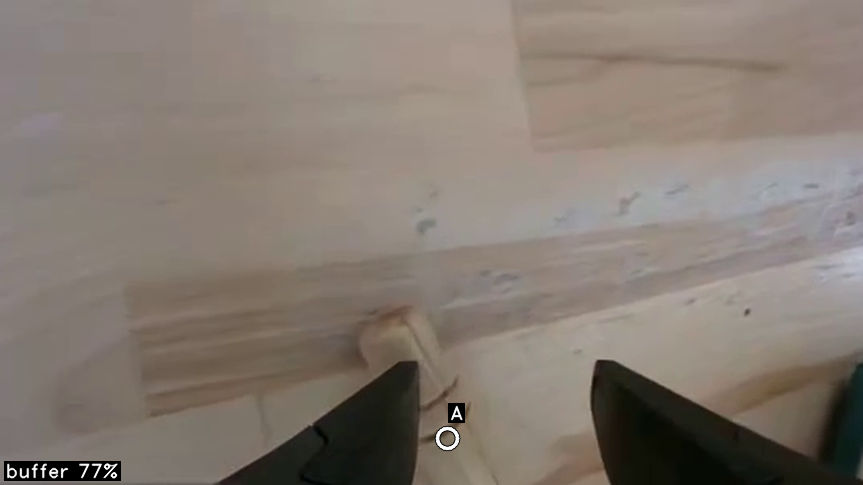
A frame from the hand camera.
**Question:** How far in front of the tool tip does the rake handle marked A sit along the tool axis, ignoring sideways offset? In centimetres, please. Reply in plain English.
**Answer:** Only counting the approach direction, the rake handle marked A is forward of the fingertip plane by 1.0 cm.

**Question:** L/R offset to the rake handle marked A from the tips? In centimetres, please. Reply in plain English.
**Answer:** In the left-right direction, the rake handle marked A is displaced from the claw by 1.2 cm left.

